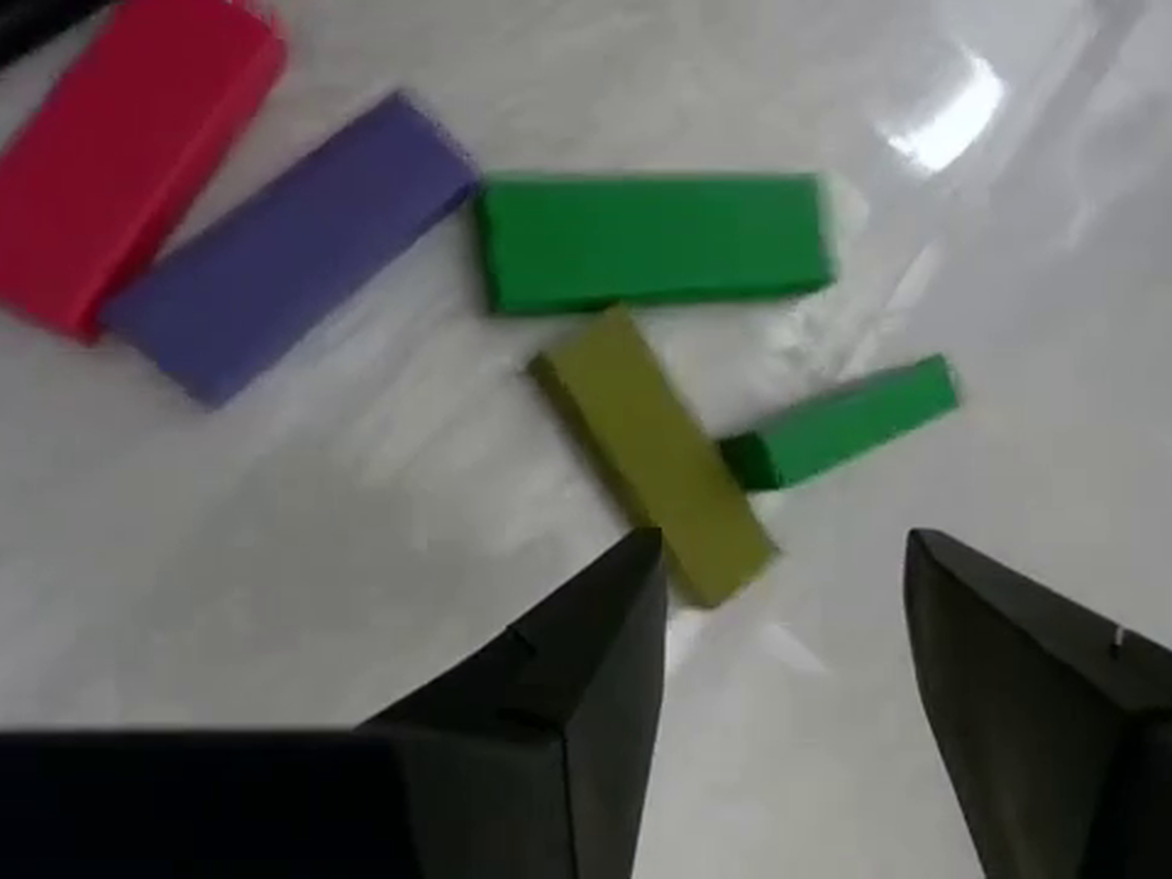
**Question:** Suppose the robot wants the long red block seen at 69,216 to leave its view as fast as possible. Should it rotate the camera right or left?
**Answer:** right

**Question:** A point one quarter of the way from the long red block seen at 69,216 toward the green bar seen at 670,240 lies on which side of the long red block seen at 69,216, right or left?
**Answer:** right

